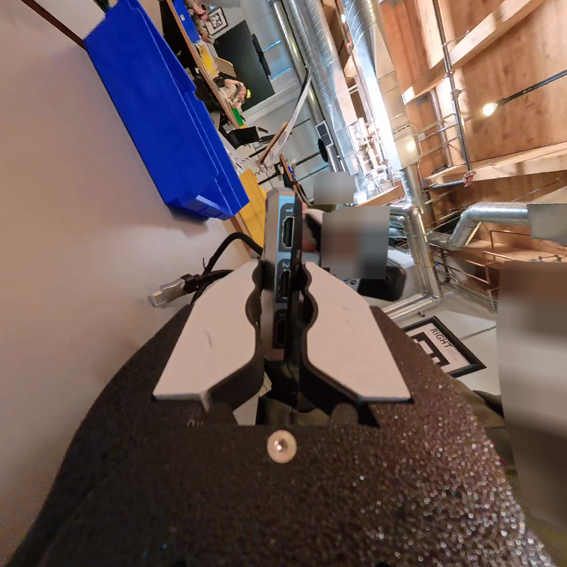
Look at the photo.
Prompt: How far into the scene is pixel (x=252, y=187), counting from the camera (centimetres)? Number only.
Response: 81.3

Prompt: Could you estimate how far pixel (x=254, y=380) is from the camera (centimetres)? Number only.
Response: 7.2

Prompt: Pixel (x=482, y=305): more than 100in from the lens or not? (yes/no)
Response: Yes

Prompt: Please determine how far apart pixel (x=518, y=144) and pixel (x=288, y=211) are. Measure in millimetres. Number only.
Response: 3920

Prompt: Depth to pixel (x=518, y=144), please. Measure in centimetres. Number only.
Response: 263.7

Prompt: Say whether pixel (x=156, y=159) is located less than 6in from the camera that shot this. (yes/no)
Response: No

